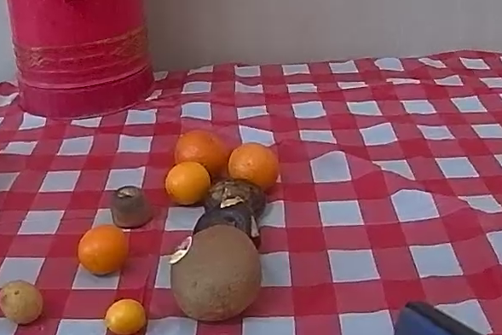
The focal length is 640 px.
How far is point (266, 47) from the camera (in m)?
0.76
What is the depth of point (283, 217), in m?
0.45
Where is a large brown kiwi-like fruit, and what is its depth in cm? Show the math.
Position in the image: (214, 271)
Endpoints: (173, 293), (259, 256)
Size in pixels = sqrt((259 - 173)^2 + (293 - 256)^2) = 94 px
True size: about 5.3 cm
Distance from the camera = focal length * true size / size in pixels = 640 * 5.3 / 94 = 36.1 cm
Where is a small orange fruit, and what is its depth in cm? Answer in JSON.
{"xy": [105, 245], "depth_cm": 39.7}
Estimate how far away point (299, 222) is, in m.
0.44
